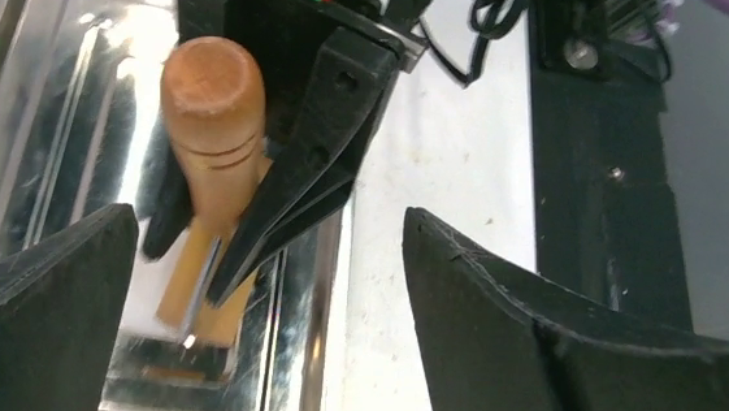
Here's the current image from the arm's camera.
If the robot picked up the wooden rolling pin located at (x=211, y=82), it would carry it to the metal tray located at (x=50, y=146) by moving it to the left in the frame.
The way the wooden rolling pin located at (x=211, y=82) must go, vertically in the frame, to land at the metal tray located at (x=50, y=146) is down.
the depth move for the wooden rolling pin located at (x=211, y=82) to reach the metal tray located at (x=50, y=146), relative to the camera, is farther
